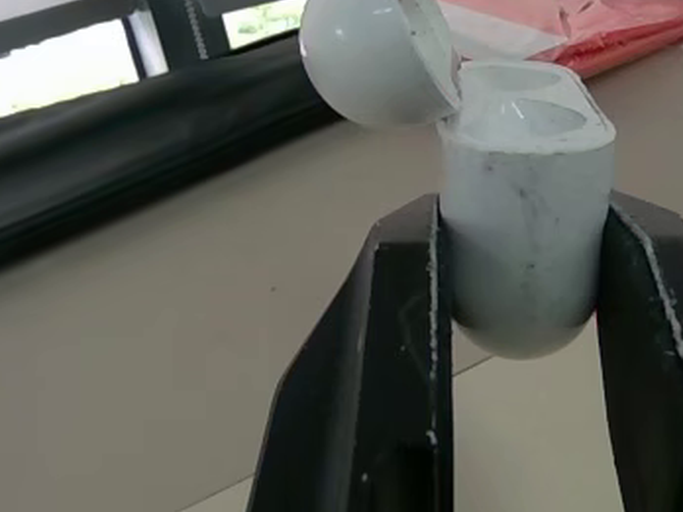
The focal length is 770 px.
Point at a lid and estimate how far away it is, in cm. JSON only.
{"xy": [375, 44], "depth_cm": 8.0}
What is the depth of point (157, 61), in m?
0.735
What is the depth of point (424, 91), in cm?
8.1
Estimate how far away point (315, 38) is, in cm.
8.2
